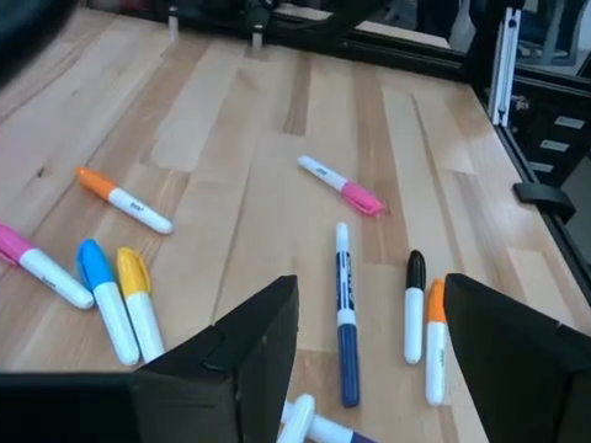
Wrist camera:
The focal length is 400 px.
Determine whether the orange-capped marker near <436, 339> must be displaced right or left in the image frame to align with the gripper.
Answer: left
Which way should the gripper move sideways to line up with the black marker near <416, 305>, left or right?
Answer: right
To reach the orange-capped marker near <436, 339>, does the blue marker near <345, 311> need to go left or right, judging by the image?
Answer: right
On screen, is the black marker near <416, 305> positioned down or up compared with the pink-capped marker near <341, 185>?
Answer: down
Vertically in the frame, which direction is the pink-capped marker near <341, 185> from the blue marker near <345, 311>: down or up?
Answer: up
